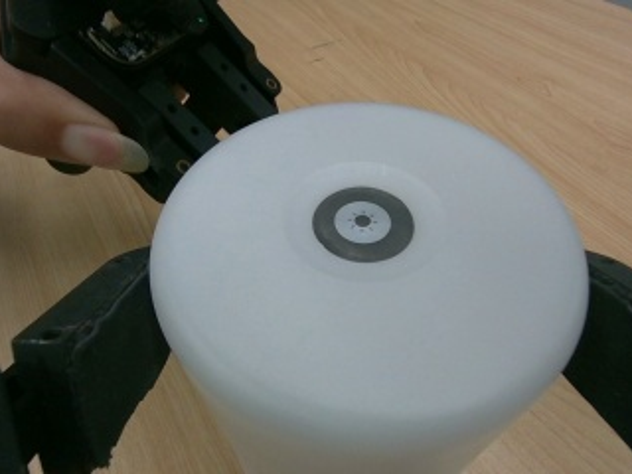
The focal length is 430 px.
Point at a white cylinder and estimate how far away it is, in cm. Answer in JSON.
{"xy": [370, 271], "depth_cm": 6.8}
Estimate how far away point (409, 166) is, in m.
0.08
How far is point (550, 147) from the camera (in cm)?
28.2
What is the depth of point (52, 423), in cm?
6.1
